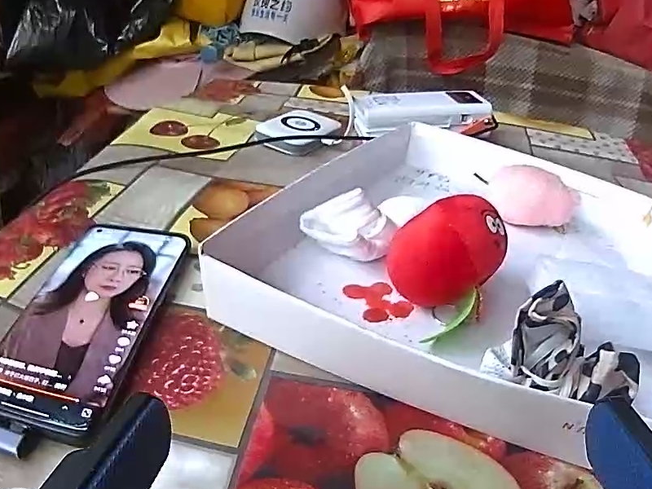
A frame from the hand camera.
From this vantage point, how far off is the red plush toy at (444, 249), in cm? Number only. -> 24.0
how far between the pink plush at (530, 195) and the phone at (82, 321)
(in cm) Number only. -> 32.1
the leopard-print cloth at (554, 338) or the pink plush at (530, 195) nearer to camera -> leopard-print cloth
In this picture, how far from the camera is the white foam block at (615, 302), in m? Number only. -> 0.242
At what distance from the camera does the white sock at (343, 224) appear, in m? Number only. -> 0.302
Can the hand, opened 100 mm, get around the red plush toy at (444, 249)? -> yes
